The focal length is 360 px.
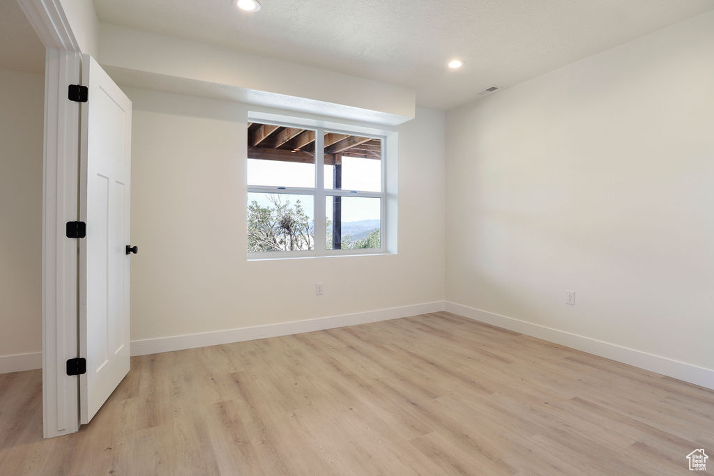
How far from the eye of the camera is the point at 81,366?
1881 millimetres

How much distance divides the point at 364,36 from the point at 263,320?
2.67 m

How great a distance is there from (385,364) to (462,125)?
3042mm

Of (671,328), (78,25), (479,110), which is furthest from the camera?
(479,110)

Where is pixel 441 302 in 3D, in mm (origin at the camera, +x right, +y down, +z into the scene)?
(1096, 830, 4656)

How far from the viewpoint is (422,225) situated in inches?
177

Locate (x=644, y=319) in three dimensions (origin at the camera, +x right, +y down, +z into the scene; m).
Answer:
(2.22, 0.63, 2.77)

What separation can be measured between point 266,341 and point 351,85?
8.50 ft

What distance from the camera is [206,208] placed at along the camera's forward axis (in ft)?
10.8

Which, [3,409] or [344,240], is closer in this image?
[3,409]

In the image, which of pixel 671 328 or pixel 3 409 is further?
pixel 671 328

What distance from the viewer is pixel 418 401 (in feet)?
7.37

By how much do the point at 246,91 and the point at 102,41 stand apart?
102 centimetres

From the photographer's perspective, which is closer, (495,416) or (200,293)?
(495,416)

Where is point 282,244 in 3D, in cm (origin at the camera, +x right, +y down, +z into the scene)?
(-80, 7, 383)

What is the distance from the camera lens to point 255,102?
337 cm

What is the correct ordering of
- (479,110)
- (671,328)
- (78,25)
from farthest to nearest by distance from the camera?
1. (479,110)
2. (671,328)
3. (78,25)

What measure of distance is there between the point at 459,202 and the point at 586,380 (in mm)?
2429

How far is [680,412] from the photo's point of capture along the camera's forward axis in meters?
2.09

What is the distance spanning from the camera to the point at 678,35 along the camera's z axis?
2.57 meters

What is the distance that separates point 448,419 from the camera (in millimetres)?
2027

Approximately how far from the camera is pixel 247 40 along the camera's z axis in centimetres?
283

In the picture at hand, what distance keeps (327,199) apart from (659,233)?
2.99 m
